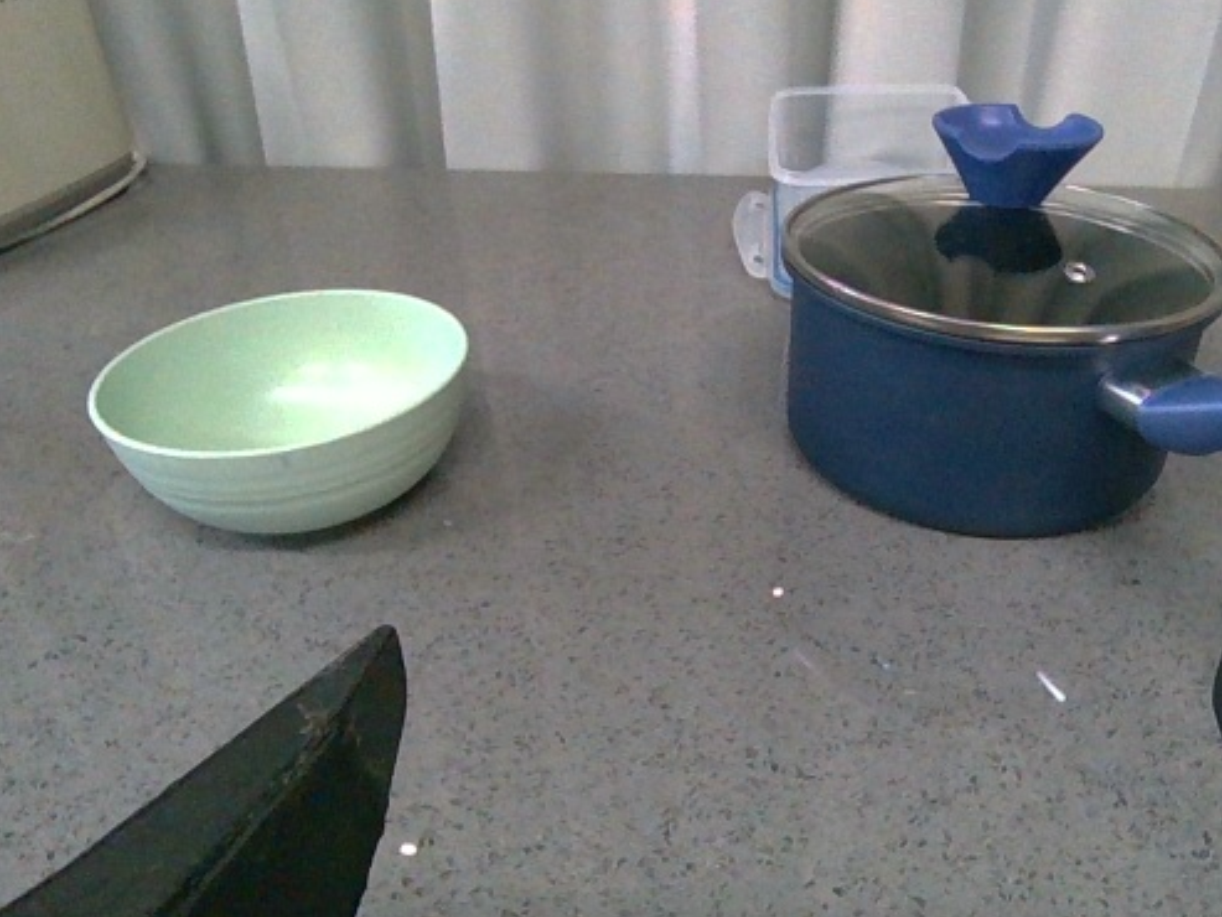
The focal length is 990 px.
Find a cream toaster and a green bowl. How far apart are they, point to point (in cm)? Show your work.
Cream toaster: at (23, 130), depth ≈ 65.6 cm
Green bowl: at (271, 415), depth ≈ 42.7 cm
Offset across the image ≈ 33.4 cm
Depth offset = 65.6 − 42.7 = 22.9 cm
Straight-line distance = √(offset across the image² + depth offset²) = √(33.4² + 22.9²) = 40.5 cm
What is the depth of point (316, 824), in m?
0.081
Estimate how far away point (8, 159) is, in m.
0.645
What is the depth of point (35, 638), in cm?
32.8
